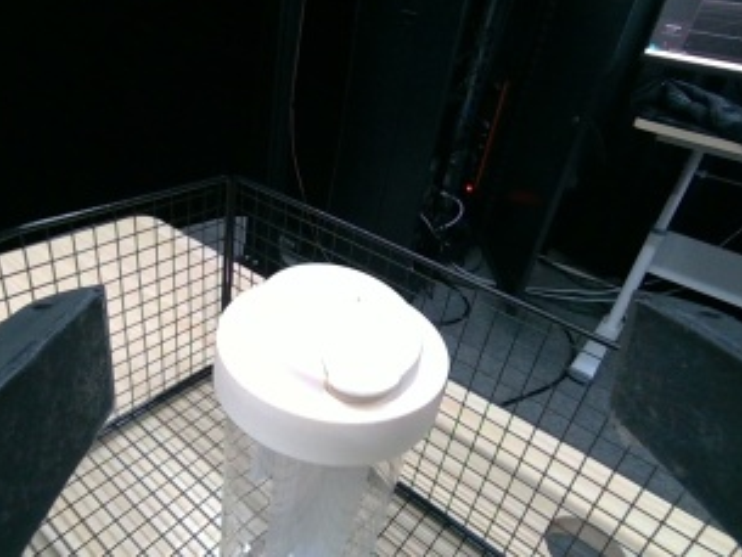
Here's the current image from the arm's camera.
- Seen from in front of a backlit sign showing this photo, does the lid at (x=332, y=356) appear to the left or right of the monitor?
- left
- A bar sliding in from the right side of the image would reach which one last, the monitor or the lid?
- the lid
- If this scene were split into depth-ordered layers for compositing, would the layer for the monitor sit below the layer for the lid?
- yes
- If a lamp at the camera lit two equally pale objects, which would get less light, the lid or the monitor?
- the monitor
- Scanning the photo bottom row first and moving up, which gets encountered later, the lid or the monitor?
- the monitor
